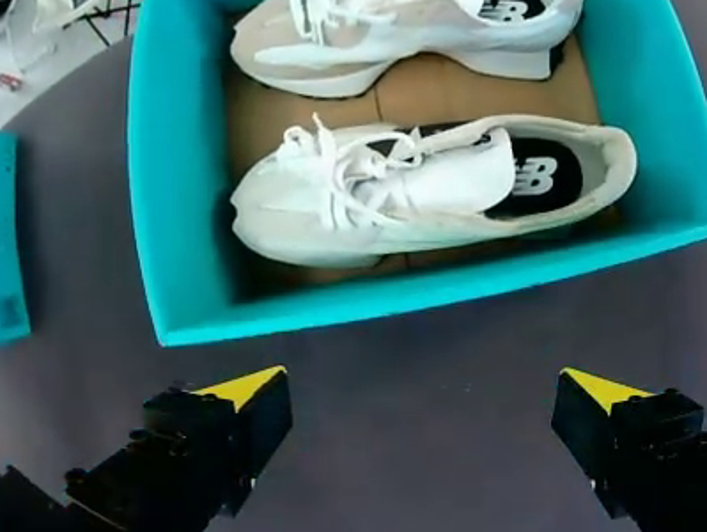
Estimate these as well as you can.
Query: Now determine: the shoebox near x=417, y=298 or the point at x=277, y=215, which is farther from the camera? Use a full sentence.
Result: Depth comparison of the shoebox near x=417, y=298 and the point at x=277, y=215: the farther is the point at x=277, y=215.
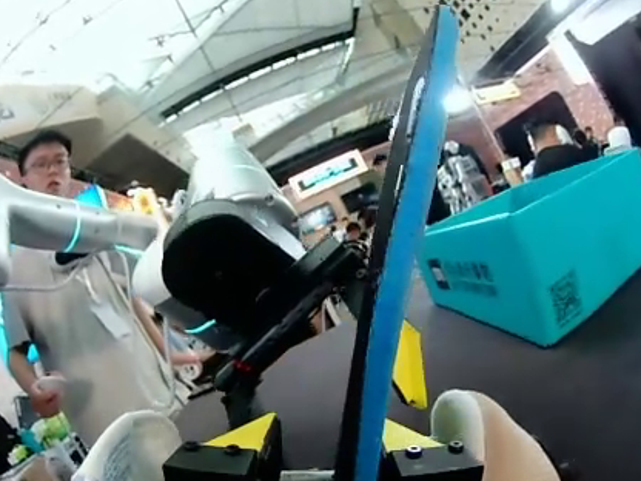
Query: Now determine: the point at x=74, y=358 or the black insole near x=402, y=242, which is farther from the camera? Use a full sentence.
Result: Depth comparison of the point at x=74, y=358 and the black insole near x=402, y=242: the farther is the point at x=74, y=358.
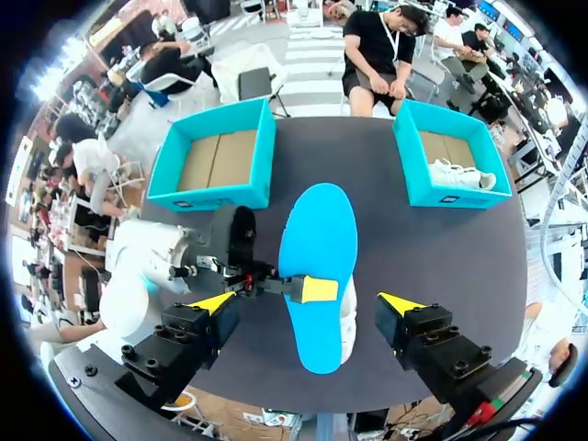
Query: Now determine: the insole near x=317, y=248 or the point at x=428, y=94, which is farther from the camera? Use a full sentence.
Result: Depth comparison of the insole near x=317, y=248 and the point at x=428, y=94: the farther is the point at x=428, y=94.
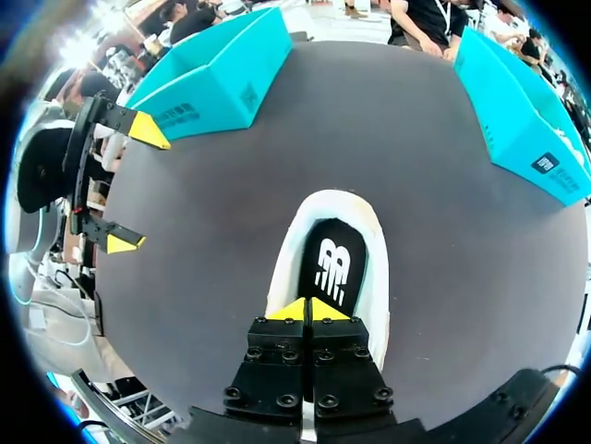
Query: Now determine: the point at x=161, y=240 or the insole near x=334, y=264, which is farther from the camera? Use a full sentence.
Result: Depth comparison of the point at x=161, y=240 and the insole near x=334, y=264: the farther is the point at x=161, y=240.
